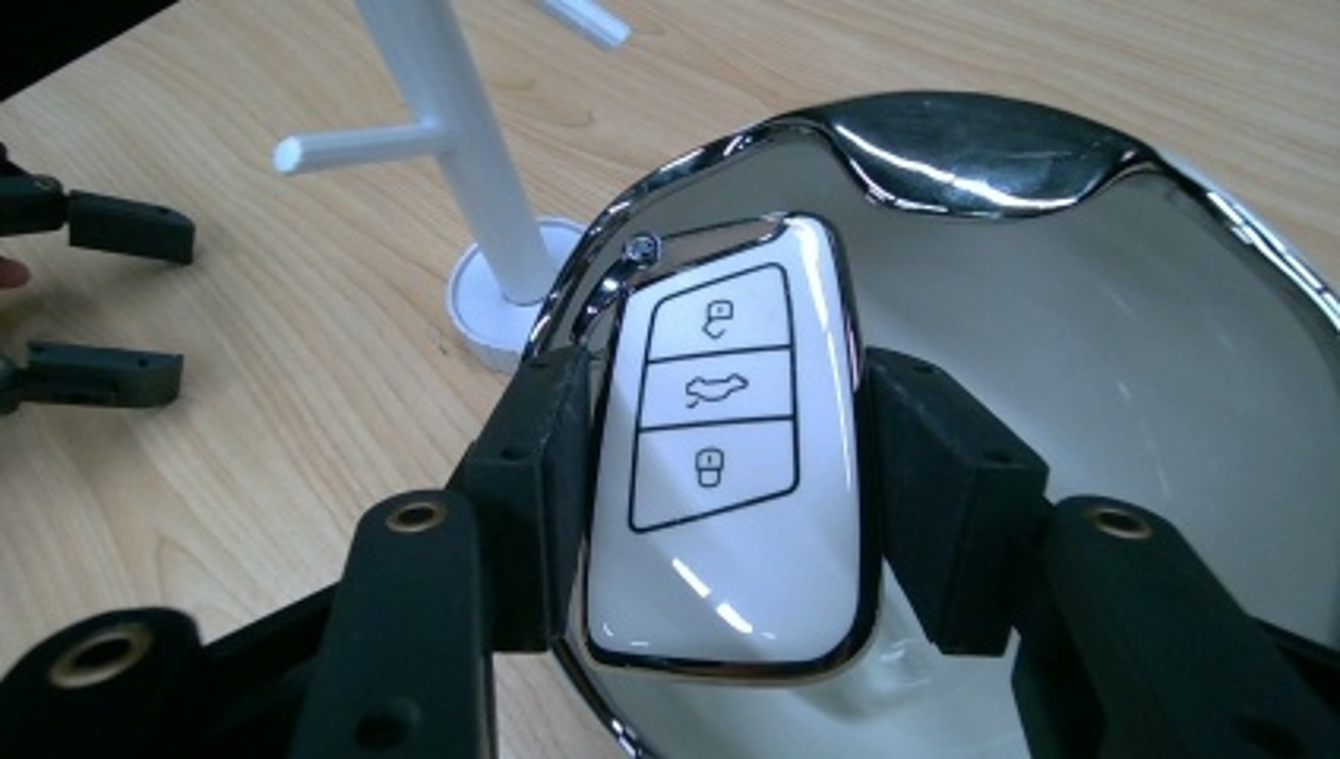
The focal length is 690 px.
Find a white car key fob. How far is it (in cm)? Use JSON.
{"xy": [731, 573], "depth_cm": 8.9}
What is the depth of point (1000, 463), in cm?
7.2
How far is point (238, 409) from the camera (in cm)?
24.5
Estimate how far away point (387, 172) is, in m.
0.299
